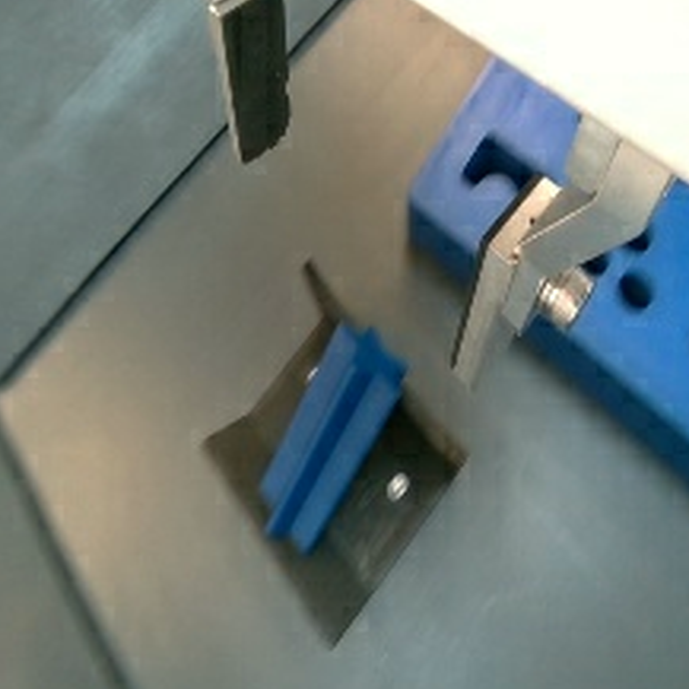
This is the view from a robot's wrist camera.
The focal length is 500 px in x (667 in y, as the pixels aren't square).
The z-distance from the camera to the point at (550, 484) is 31.1cm.
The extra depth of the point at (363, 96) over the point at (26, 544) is 5.7cm.
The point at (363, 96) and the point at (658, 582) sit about 31.7cm from each other.
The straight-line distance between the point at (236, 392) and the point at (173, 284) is 8.5cm.
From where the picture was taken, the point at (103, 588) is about 33.2cm away.
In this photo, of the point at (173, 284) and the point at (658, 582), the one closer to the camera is the point at (658, 582).
